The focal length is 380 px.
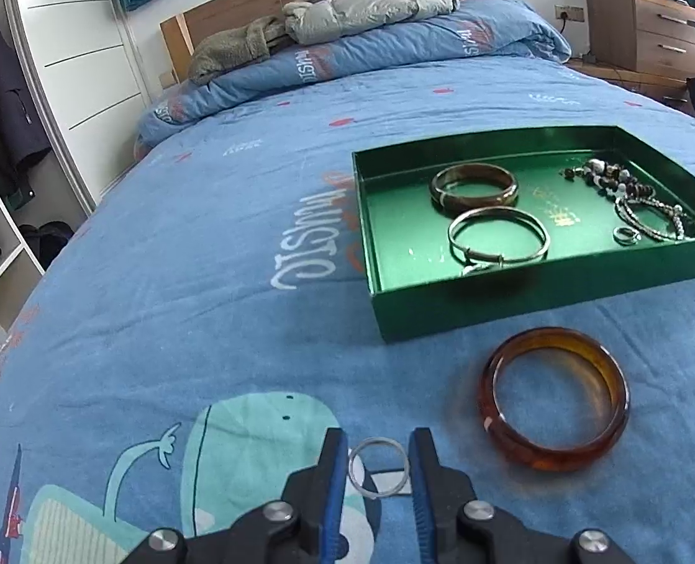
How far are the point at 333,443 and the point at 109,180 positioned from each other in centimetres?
161.0

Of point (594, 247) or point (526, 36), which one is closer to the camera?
point (594, 247)

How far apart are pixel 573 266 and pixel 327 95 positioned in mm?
872

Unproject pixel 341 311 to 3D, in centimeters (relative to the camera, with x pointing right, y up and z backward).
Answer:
(-0.4, -1.8, -23.7)

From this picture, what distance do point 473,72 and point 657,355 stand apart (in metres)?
0.92

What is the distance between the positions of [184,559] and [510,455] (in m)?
0.14

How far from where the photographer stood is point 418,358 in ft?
0.65

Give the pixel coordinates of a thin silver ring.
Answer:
(378,468)

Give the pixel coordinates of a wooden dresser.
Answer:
(645, 38)

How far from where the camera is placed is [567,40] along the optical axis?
1.42 m

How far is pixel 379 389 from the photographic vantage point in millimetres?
189

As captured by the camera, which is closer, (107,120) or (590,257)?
(590,257)

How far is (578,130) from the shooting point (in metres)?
0.33

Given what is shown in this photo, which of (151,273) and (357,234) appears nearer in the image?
(357,234)

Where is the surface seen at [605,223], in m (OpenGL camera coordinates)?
(0.196, 0.053, -0.244)

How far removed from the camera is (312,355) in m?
0.22

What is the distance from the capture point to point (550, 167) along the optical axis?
0.33 metres

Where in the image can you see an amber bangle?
(555, 398)

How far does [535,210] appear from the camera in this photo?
10.71 inches

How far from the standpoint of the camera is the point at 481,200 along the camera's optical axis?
0.913 feet

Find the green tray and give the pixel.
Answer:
(571, 286)
